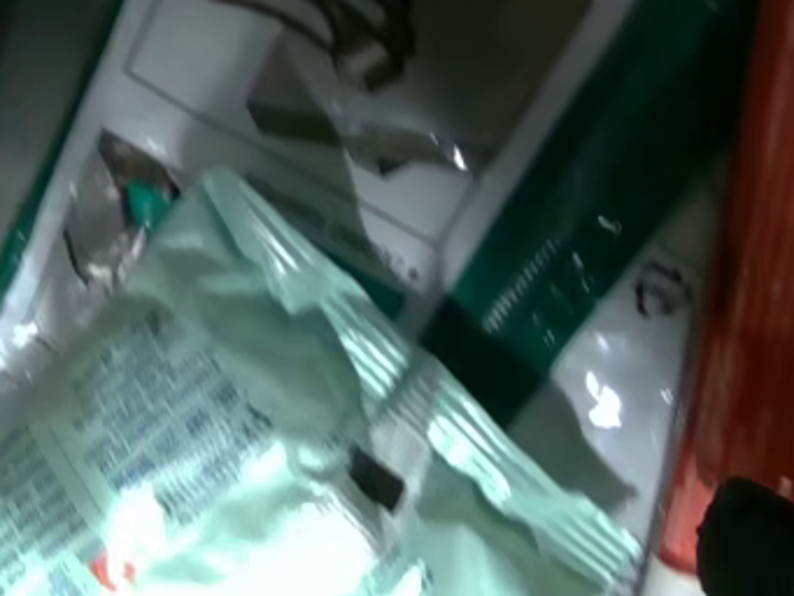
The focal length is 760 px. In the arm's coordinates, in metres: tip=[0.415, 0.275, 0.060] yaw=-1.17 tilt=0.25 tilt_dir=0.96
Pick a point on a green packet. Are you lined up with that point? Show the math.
Green packet: at (247, 497)
Where the gripper would land: (327, 495)
Offset right in the image ≈ -0.011 m
Offset up in the image ≈ 0.000 m
Image right, in the arm's axes = (cos(yaw), sin(yaw)) = (cos(-1.17), sin(-1.17)) = (0.390, -0.921)
Image up, in the arm's axes = (-sin(yaw), cos(yaw)) = (0.921, 0.390)
Move = offset right × image right + offset up × image up = -0.011 × (0.390, -0.921) + 0.000 × (0.921, 0.390) = (-0.004, 0.010) m
Goal = tip + move = (0.415, 0.275) + (-0.004, 0.010) = (0.411, 0.285) m
Distance to move = √((-0.004)² + 0.010²) = 0.011 m
Lined up (within 0.02 m)? 0.011 < 0.02, so yes
